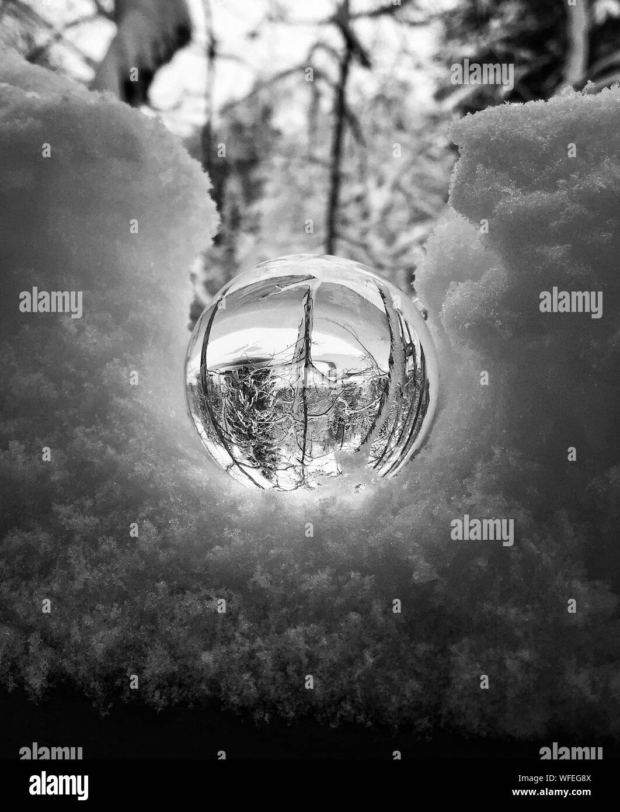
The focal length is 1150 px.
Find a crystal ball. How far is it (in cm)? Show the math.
Location: (309, 372)
Edge pixels: (187, 389), (433, 357)
Size in the image = √((433 - 187)² + (389 - 357)²) = 248 px
Actual size ≈ 7.9 cm
Depth = focal length · actual size / size in the image = 1150 · 7.9 / 248 = 36.6 cm
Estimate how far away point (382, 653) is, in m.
0.331
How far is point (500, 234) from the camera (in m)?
0.348
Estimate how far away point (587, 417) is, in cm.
34.2
